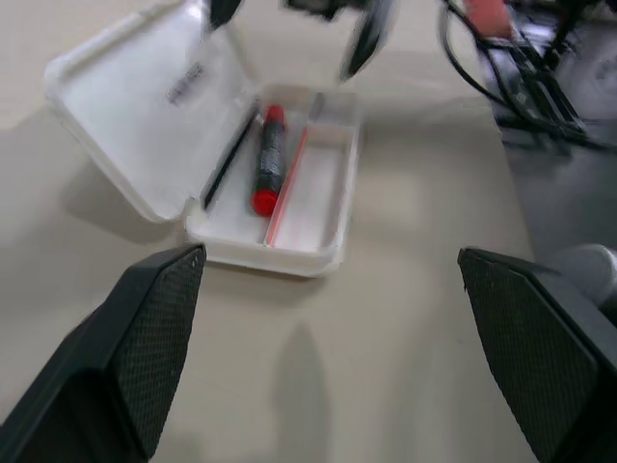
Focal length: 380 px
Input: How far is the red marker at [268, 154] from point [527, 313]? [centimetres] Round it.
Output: Around 21 centimeters.
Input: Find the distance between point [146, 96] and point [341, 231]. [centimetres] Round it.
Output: Around 13 centimeters.
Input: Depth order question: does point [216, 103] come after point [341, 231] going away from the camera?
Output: Yes.
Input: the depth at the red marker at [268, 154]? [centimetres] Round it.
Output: Around 26 centimeters.
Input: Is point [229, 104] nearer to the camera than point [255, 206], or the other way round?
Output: Point [255, 206].
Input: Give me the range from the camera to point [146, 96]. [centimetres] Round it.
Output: Around 20 centimeters.
